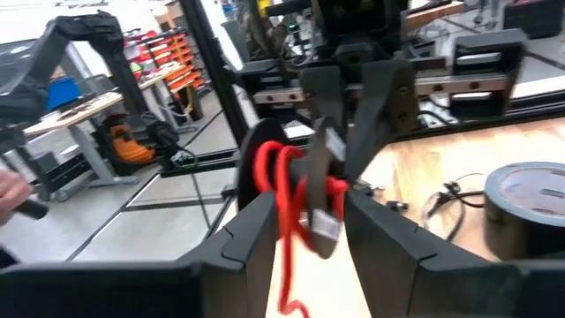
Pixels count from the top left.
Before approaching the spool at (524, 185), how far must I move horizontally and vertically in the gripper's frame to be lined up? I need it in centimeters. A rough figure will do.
Go 27 cm right and 9 cm down.
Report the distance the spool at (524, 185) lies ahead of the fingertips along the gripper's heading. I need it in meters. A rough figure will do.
0.20 m more.
